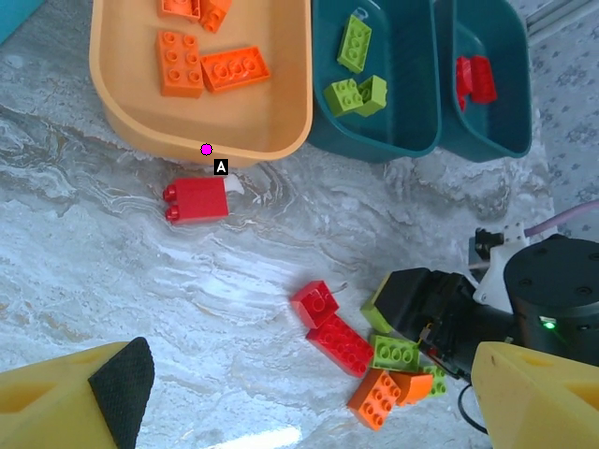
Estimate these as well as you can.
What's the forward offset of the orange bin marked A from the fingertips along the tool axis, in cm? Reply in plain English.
About 18.4 centimetres, forward only.
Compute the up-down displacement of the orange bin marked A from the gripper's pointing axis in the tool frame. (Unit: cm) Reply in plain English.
Offset is 0.9 centimetres up.
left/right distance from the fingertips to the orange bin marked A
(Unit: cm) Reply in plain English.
Close to 7.2 centimetres to the left.
